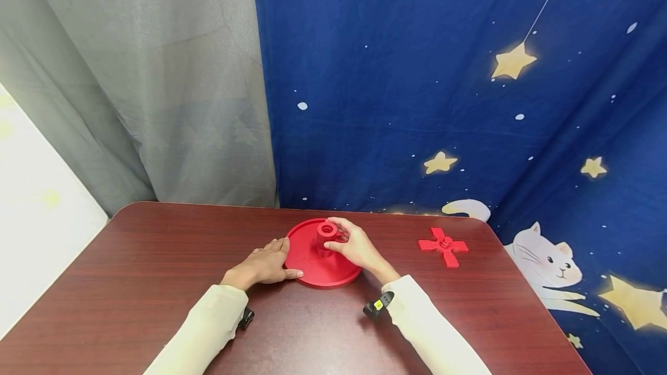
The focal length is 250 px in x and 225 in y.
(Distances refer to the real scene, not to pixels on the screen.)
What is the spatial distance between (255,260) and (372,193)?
33.9cm

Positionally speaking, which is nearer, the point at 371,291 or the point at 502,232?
the point at 371,291

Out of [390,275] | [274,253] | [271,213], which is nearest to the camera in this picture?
[390,275]

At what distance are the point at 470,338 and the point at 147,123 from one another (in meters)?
0.78

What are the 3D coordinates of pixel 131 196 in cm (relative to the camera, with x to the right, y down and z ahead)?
(-54.0, 2.7, 63.8)

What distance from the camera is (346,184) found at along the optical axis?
0.62 meters

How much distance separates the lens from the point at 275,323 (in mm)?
448

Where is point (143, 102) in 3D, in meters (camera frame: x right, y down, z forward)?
(-0.367, -0.175, 0.461)

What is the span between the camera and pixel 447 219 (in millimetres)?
736

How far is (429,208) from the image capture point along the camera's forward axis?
0.71m

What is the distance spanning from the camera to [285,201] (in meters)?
0.65

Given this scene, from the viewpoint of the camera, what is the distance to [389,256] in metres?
0.59

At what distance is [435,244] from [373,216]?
0.18 m

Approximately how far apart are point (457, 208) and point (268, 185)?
0.54m

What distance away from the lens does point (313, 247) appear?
57.7 centimetres

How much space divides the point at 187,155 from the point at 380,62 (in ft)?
1.49

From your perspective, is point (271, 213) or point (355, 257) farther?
point (271, 213)

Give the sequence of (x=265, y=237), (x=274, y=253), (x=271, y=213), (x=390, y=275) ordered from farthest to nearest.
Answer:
(x=271, y=213) → (x=265, y=237) → (x=274, y=253) → (x=390, y=275)

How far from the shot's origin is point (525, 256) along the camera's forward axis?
594 mm

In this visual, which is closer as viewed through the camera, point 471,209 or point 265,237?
point 265,237

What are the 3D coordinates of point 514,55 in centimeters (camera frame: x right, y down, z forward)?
(30.1, -25.1, 42.3)

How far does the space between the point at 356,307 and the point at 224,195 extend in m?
0.43

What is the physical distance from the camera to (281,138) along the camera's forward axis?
510 mm
